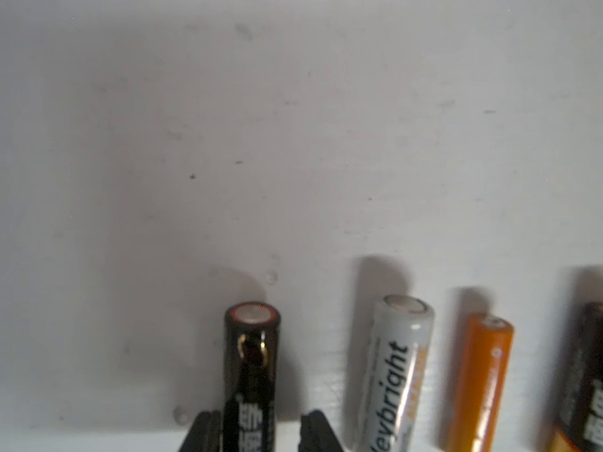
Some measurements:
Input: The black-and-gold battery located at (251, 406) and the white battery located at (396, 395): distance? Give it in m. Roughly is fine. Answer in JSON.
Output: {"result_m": 0.04}
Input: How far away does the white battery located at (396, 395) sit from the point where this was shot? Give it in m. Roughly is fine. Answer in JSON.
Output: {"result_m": 0.09}
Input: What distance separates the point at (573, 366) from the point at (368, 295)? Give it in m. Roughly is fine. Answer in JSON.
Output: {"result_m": 0.06}
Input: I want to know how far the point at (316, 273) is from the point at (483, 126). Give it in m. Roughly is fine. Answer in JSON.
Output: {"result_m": 0.05}
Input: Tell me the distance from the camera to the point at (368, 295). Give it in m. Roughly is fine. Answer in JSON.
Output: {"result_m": 0.10}
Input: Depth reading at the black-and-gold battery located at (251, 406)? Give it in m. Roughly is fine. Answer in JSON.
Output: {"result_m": 0.08}
